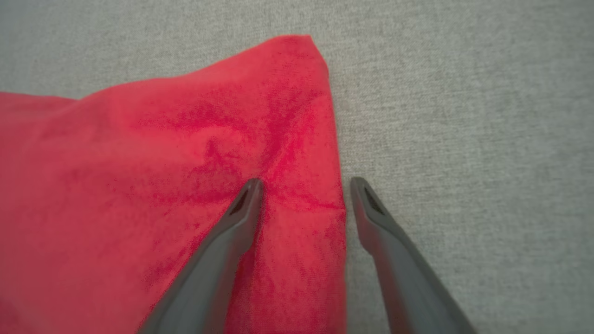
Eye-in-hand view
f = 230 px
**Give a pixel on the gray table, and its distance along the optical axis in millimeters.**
(x=464, y=116), 99mm

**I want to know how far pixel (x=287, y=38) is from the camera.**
About 115mm

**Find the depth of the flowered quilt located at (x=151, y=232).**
Not in this picture

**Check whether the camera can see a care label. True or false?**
False

